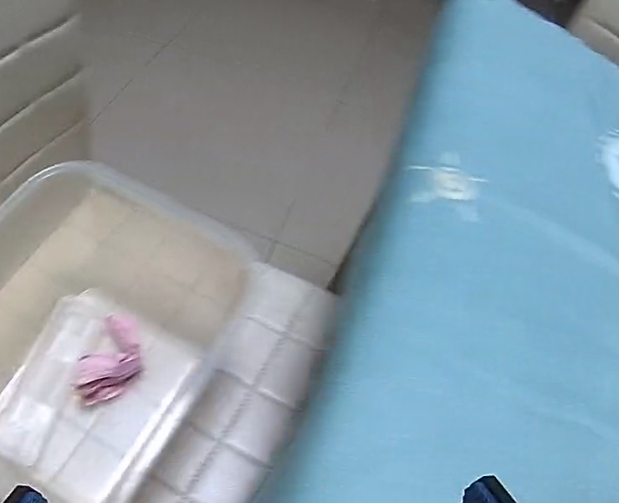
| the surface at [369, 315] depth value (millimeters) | 228 |
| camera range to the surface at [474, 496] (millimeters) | 102 |
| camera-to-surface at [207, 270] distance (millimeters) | 432 |
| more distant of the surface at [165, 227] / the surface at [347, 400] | surface at [165, 227] |
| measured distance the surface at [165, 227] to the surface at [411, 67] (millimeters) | 1600 |
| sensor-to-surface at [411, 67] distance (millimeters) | 1786 |
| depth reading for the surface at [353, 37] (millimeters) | 1811 |
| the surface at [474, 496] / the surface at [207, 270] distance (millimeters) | 356 |
